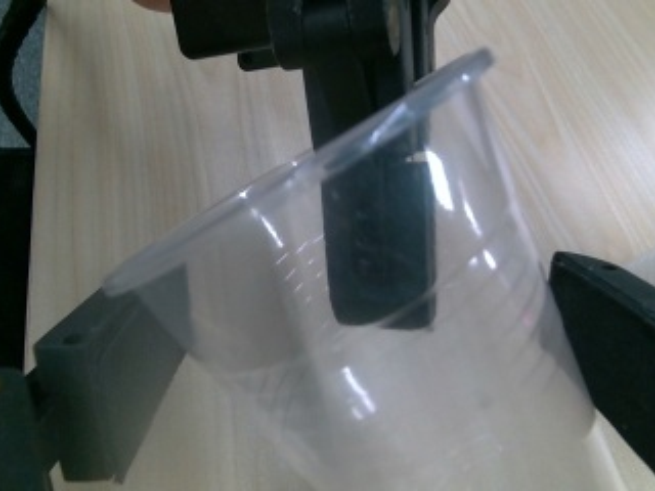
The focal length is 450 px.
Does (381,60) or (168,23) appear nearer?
(381,60)

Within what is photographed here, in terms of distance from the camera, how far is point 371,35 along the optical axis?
6.6 centimetres

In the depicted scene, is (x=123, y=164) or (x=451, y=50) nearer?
(x=123, y=164)

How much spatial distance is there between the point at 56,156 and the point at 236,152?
0.230 ft

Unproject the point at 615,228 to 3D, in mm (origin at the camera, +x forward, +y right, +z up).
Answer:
(226, 147, 9)

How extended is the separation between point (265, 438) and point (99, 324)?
0.092 m

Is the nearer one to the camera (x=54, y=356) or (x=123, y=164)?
(x=54, y=356)

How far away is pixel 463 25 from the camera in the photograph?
28.1cm

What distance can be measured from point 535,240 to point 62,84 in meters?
0.224

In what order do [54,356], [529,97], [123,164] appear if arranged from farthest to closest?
1. [529,97]
2. [123,164]
3. [54,356]

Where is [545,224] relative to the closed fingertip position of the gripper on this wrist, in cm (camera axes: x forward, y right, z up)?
(10.4, 9.8, 1.9)

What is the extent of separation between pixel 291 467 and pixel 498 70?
0.245 meters

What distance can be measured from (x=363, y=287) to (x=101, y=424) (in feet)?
0.174

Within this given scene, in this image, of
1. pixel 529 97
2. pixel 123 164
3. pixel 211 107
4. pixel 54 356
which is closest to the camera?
pixel 54 356

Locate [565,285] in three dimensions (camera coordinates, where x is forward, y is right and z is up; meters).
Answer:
(0.088, 0.047, -0.008)

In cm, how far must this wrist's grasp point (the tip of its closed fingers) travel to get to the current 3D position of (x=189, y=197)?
9.6

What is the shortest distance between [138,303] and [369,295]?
0.148 ft

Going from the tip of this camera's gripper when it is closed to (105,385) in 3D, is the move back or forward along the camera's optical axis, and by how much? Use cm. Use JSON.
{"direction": "back", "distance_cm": 4.8}

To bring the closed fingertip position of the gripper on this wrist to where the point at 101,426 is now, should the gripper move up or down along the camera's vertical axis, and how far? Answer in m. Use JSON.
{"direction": "down", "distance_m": 0.018}

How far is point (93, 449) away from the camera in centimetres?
6.4

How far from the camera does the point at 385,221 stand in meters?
0.089

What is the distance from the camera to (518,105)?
0.839 feet

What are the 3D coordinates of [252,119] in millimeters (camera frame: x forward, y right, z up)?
(205, -35, 58)

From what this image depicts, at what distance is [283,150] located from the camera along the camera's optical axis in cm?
20.1

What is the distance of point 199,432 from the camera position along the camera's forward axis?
0.459 feet

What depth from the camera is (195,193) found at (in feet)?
0.590

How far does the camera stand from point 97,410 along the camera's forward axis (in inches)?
2.50
